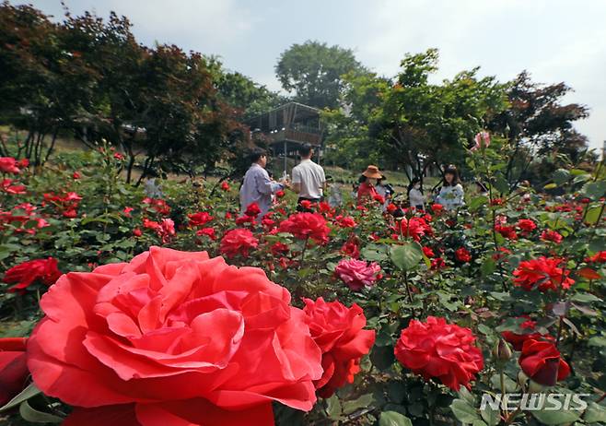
From the image, estimate how long the large red rose located at <338, 341> really is. Spell it out. Ten centimetres.
